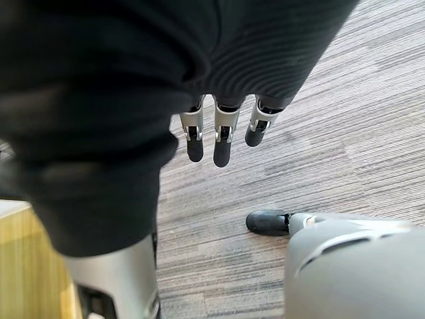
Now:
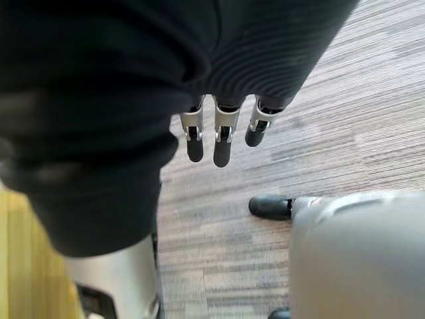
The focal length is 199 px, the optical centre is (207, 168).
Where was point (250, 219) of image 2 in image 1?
[248, 236]
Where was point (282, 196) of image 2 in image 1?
[279, 211]
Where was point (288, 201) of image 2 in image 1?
[285, 216]
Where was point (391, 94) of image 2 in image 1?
[376, 105]
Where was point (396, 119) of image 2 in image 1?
[384, 130]
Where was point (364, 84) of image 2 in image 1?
[350, 97]
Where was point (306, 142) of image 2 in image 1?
[298, 155]
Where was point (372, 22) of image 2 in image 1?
[352, 37]
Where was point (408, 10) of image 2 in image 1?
[387, 24]
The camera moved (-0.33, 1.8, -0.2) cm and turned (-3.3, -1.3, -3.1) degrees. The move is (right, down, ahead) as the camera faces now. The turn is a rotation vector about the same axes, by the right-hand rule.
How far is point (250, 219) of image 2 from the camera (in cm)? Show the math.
Match in image 1: (248, 236)
Lens distortion: small
With the camera's turn undone = (248, 236) rotated by (3.3, 1.3, 3.1) degrees = (249, 226)
Disparity in y = 226 − 219 = 7 px, too small to triangulate
Depth ≈ 53.9 cm
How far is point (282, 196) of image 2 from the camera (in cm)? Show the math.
Match in image 1: (279, 211)
Lens distortion: small
With the camera's turn undone = (279, 211) rotated by (3.3, 1.3, 3.1) degrees = (281, 203)
Disparity in y = 203 − 196 = 7 px, too small to triangulate
Depth ≈ 51.2 cm
